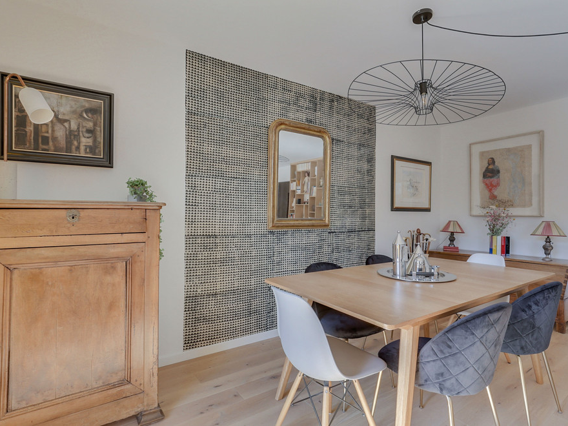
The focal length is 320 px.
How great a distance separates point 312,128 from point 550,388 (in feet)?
9.08

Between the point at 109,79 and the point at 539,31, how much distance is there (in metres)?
3.07

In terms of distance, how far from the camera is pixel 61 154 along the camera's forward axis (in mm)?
2038

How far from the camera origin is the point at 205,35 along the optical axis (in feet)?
7.75

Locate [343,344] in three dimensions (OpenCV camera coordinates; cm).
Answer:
(31, 70, 168)

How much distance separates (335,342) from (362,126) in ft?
8.90

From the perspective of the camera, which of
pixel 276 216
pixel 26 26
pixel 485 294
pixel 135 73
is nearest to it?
pixel 485 294

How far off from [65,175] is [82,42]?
909 millimetres

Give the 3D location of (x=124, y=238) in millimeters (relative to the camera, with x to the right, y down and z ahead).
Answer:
(-843, 135, 1680)

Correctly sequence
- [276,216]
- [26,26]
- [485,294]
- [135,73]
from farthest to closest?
[276,216]
[135,73]
[26,26]
[485,294]

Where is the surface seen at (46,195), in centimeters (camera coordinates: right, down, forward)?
(-151, -11, 202)

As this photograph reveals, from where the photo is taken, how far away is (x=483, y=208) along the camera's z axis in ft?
13.9

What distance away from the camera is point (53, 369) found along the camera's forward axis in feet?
4.95

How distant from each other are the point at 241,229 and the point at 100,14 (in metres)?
1.83

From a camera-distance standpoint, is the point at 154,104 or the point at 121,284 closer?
the point at 121,284

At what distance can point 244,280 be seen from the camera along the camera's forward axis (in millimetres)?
2846

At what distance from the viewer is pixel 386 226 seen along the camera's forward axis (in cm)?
398

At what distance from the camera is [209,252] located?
2.65 meters

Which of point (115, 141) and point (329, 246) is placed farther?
point (329, 246)

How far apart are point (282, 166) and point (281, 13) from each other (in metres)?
1.31

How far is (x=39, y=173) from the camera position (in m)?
2.00

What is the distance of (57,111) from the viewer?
2.03 meters

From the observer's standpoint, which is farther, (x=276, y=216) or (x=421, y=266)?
(x=276, y=216)
